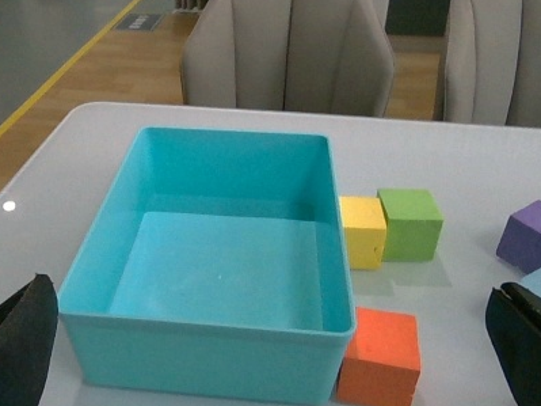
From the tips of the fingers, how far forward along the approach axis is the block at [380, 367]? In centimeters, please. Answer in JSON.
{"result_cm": 22.3}
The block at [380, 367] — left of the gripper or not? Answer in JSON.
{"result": false}
